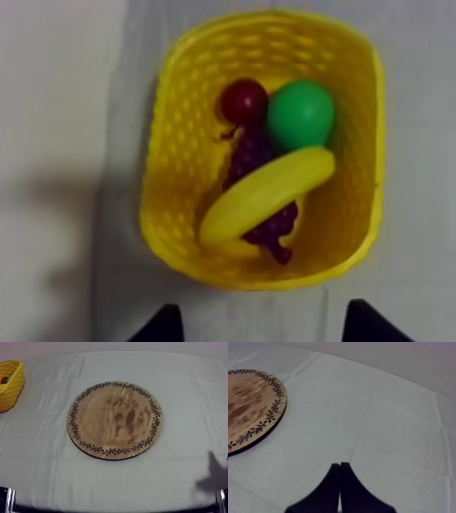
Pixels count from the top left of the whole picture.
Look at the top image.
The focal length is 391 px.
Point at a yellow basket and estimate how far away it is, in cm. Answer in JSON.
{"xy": [366, 181], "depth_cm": 29.4}
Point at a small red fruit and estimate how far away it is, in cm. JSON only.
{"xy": [244, 100], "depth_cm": 35.0}
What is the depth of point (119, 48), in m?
0.456
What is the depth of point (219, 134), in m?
0.384
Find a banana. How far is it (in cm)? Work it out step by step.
Pixel: (263, 191)
Edge pixels: (199, 235), (328, 150)
Apparent size = sqrt((328 - 199)^2 + (235 - 150)^2) = 154 px
Actual size: about 13.2 cm
Distance = focal length * actual size / apparent size = 391 * 13.2 / 154 = 33.5 cm
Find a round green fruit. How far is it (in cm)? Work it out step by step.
Pixel: (301, 113)
Edge pixels: (267, 119), (334, 108)
Apparent size = sqrt((334 - 267)^2 + (119 - 108)^2) = 68 px
Actual size: about 6.1 cm
Distance = focal length * actual size / apparent size = 391 * 6.1 / 68 = 35.1 cm
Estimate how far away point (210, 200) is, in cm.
37.8
